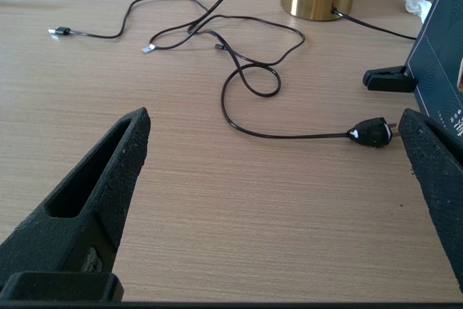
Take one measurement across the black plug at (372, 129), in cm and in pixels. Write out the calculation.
Actual span ≈ 3.0 cm
Edges: (372, 119), (372, 146)
Span in pixels = 146 − 119 = 27 px
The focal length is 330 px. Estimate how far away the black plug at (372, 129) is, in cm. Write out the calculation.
Distance = focal length × actual span / span in pixels = 330 × 3.0 / 27 = 36.7 cm
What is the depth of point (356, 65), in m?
0.469
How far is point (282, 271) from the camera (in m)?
0.274
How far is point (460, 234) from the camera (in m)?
0.088
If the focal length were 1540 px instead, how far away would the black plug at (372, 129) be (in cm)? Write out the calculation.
Distance = focal length × actual span / span in pixels = 1540 × 3.0 / 27 = 171.1 cm
